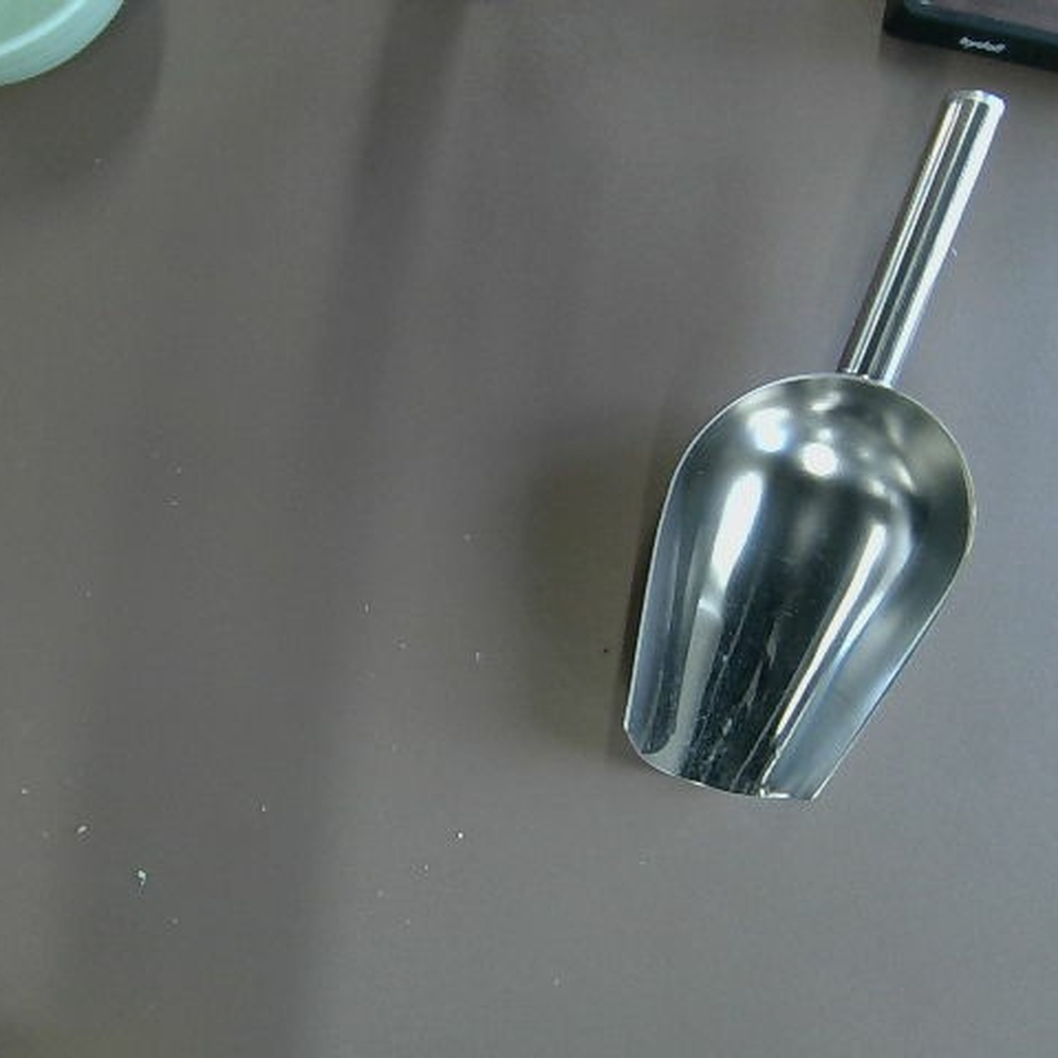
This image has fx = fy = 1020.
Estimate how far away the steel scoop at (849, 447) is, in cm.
32.0
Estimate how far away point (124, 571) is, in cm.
36.3
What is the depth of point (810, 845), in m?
0.361
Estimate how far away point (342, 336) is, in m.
0.365
